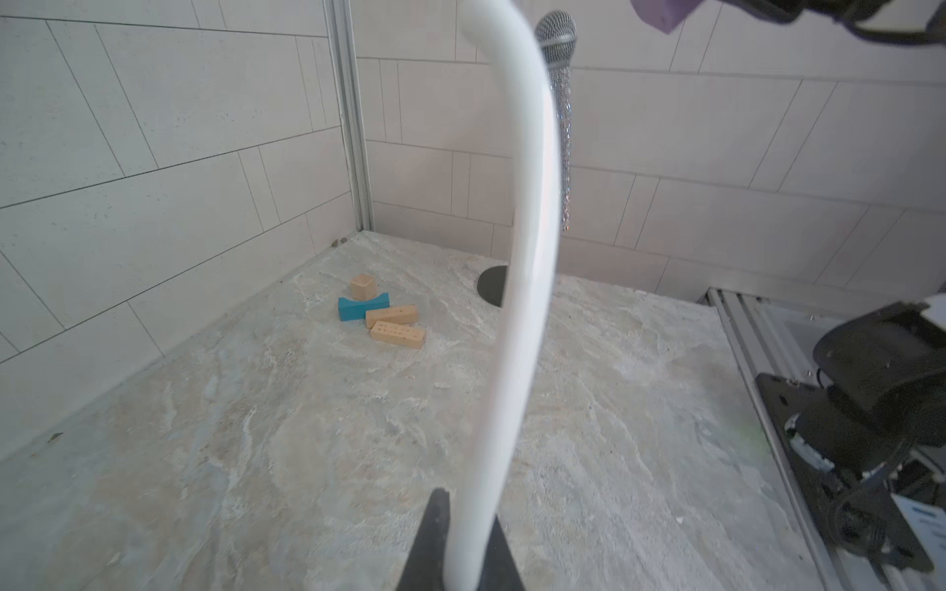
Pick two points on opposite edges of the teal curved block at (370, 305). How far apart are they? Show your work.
Real size ≈ 7.1 cm
Edge pixels: (338, 309), (389, 304)
Apparent size = √((389 − 338)² + (309 − 304)²) = 51 px
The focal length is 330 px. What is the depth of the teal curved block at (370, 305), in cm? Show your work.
Depth = focal length × real size ÷ apparent size = 330 × 7.1 ÷ 51 = 45.9 cm
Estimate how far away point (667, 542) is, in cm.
28.3
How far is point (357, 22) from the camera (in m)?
0.601
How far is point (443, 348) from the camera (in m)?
0.450
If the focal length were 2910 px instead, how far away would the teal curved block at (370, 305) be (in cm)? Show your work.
Depth = focal length × real size ÷ apparent size = 2910 × 7.1 ÷ 51 = 405.1 cm
